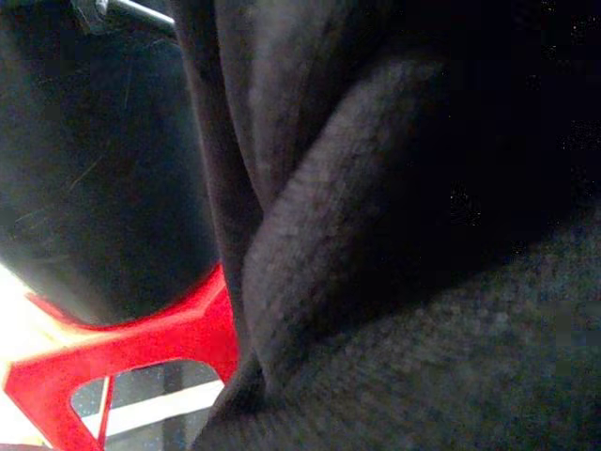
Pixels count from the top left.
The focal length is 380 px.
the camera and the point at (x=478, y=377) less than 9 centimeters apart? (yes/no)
yes
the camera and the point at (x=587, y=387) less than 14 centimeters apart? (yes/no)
yes
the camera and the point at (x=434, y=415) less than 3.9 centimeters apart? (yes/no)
no
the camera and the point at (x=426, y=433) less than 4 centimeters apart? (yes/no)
no
